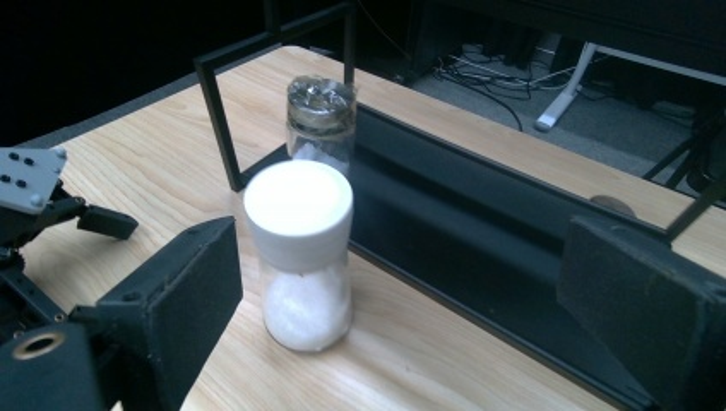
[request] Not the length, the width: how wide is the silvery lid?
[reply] About 50 millimeters
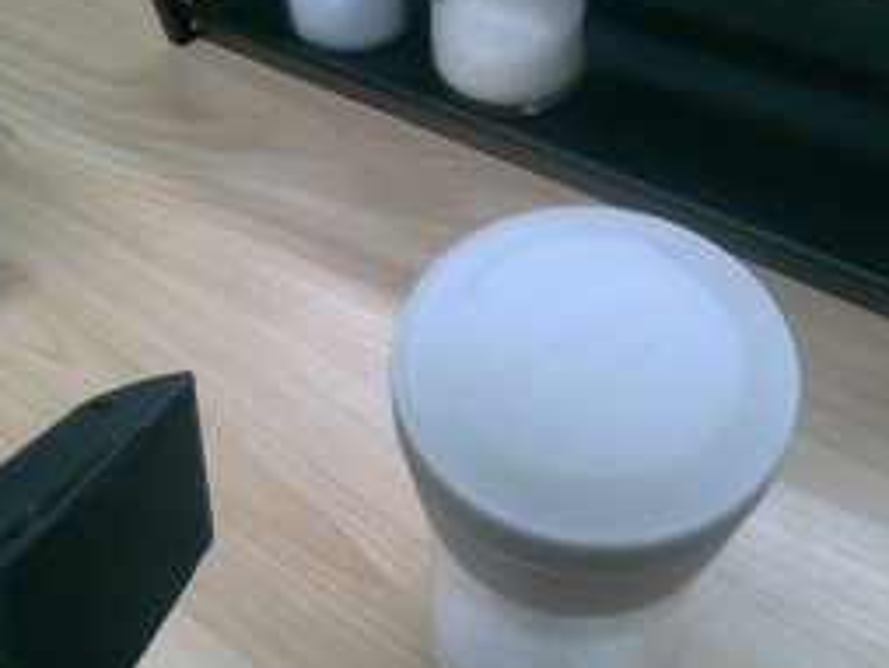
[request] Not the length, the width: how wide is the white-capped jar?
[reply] About 49 millimeters
